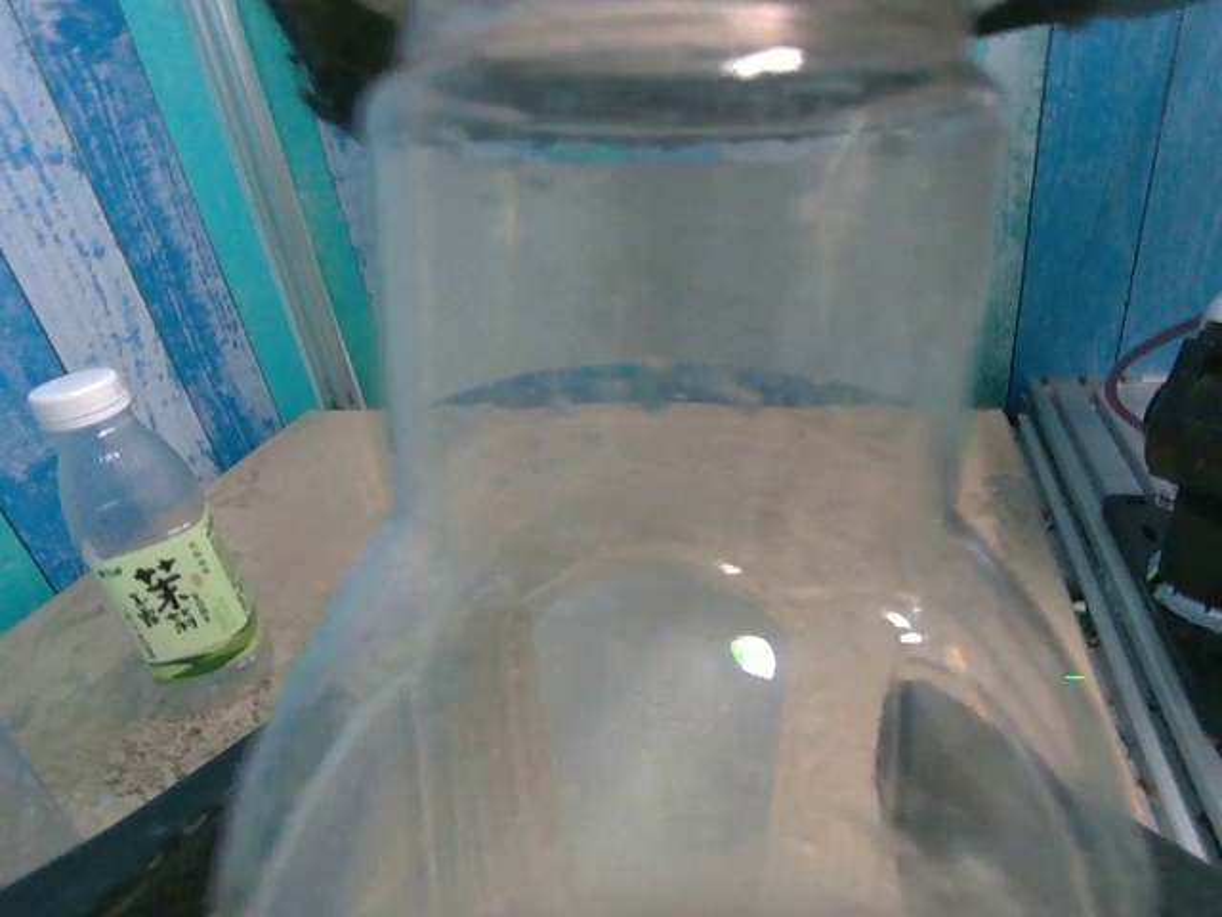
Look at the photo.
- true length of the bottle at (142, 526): 19.9 cm
